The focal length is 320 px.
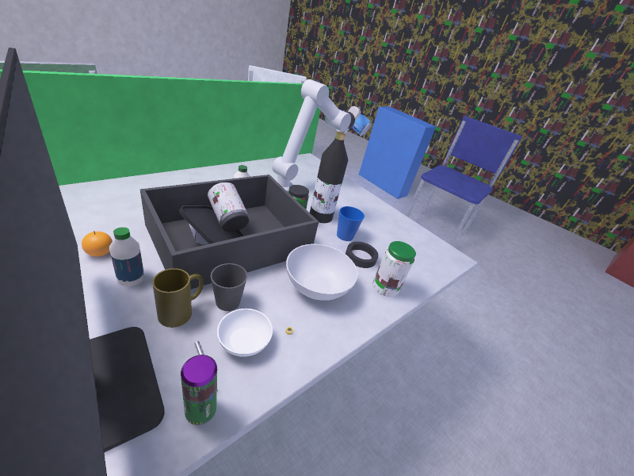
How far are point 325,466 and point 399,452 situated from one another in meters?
0.297

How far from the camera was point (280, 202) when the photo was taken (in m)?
1.046

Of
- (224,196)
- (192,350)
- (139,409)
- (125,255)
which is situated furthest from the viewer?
(224,196)

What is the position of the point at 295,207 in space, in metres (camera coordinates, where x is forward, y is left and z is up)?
(0.972, 0.065, 0.094)

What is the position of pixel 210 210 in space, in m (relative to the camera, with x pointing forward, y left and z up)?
(0.939, 0.317, 0.081)

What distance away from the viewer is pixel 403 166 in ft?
9.202

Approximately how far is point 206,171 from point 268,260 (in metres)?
0.591

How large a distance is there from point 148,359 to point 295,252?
0.422 metres

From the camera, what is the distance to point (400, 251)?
0.824 meters

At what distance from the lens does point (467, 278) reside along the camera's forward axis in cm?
217.6

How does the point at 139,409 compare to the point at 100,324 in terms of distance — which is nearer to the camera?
the point at 139,409

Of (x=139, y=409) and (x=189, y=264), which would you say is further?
(x=189, y=264)

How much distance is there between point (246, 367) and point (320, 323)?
0.207 m

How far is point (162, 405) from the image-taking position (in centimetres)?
54.8

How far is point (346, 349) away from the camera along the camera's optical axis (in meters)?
0.724

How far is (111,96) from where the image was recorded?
0.960 metres

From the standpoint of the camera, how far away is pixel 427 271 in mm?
1022

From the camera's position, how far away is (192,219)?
2.732 feet

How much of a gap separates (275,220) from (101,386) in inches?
26.06

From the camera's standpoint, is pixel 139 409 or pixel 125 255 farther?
pixel 125 255

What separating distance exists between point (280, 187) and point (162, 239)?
414mm

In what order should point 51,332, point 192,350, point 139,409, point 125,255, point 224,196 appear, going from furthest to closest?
point 224,196 → point 125,255 → point 192,350 → point 139,409 → point 51,332

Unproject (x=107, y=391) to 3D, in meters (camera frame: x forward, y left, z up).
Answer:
(0.548, 0.364, -0.266)
